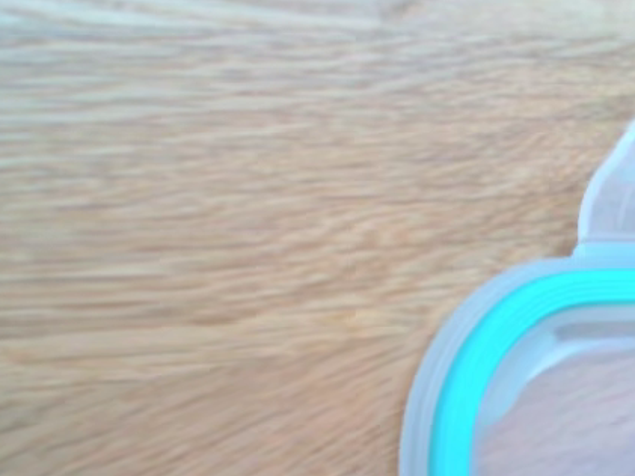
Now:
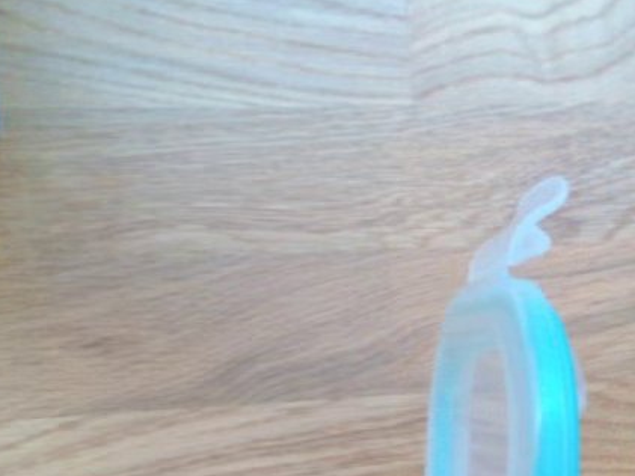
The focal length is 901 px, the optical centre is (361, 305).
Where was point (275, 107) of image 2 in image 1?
[90, 25]
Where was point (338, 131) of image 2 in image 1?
[240, 87]
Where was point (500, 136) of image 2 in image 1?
[531, 97]
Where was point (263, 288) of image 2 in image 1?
[98, 471]
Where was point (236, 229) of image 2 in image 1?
[17, 337]
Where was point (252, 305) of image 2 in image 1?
out of view
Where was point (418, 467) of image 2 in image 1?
out of view
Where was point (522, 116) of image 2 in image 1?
[563, 59]
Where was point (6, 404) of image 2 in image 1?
out of view
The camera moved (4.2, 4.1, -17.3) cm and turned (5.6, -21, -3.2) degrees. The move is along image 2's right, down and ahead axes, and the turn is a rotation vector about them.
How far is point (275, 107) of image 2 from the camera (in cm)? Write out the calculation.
Match in image 1: (90, 25)
Lens distortion: small
Corrected for the turn = (90, 25) rotated by (-5.6, 21, 3.2) degrees = (443, 123)
Parallax in x = 443 - 275 = 168 px
Pixels from centre = 443 - 361 = 82 px
Depth = (focal length * move right - pixels from centre * move ahead) / parallax = (901 * 4.2 - 82 * (-17.3)) / 168 = (3784.2 - (-1418.6)) / 168 = 5202.8 / 168 = 31.0 cm
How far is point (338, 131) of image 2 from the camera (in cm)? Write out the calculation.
Match in image 1: (240, 87)
Lens distortion: small
Corrected for the turn = (240, 87) rotated by (-5.6, 21, 3.2) degrees = (584, 179)
Parallax in x = 584 - 338 = 246 px
Pixels from centre = 584 - 361 = 223 px
Depth = (focal length * move right - pixels from centre * move ahead) / parallax = (901 * 4.2 - 223 * (-17.3)) / 246 = (3784.2 - (-3857.9)) / 246 = 7642.1 / 246 = 31.1 cm
